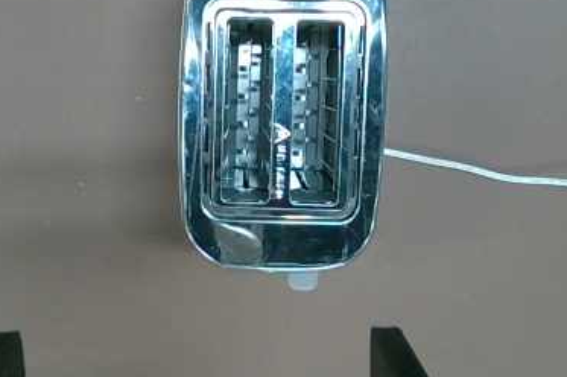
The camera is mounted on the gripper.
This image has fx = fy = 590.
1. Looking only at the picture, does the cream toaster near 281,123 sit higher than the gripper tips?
Yes.
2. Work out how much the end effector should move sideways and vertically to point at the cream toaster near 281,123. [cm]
4.8 cm to the right and 2.8 cm up, roughly.
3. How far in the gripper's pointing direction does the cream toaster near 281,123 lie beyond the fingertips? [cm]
I'd say 28.3 cm.
